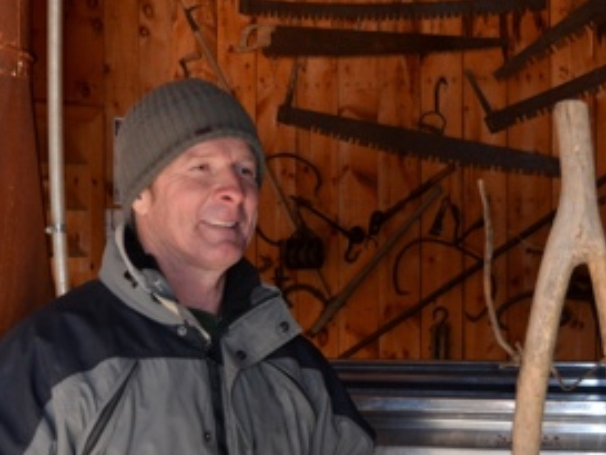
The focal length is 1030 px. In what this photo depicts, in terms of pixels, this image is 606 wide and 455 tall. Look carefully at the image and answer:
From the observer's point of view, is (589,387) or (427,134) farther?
(427,134)

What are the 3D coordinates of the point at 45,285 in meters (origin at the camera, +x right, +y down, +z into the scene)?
(-0.55, 0.12, 2.20)

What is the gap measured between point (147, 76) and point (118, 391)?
377 cm

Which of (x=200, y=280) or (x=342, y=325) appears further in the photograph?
(x=342, y=325)

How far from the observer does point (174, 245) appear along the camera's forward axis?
1727 mm

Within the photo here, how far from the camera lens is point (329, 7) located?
4.82m

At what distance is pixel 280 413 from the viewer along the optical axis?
65.6 inches

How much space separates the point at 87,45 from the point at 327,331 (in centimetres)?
183

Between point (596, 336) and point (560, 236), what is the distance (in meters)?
3.13

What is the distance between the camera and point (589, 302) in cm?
439

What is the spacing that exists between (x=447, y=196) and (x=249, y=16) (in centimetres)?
129

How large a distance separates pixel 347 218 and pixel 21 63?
2.74 m

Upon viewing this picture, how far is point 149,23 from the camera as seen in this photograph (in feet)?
16.8

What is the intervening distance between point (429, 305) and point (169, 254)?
3017 millimetres

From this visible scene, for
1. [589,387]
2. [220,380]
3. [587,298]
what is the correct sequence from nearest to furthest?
[220,380] → [589,387] → [587,298]

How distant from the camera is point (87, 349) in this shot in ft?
5.00

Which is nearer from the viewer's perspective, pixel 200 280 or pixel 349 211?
pixel 200 280

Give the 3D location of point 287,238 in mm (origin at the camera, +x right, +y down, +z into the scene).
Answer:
(-72, 53, 4792)

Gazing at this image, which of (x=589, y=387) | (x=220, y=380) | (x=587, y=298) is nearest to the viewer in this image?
(x=220, y=380)

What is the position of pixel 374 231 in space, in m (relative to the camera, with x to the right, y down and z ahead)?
(0.33, 0.02, 4.70)

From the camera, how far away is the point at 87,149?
16.5ft

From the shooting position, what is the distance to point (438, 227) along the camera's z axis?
462 centimetres

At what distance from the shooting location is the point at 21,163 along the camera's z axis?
7.09 ft
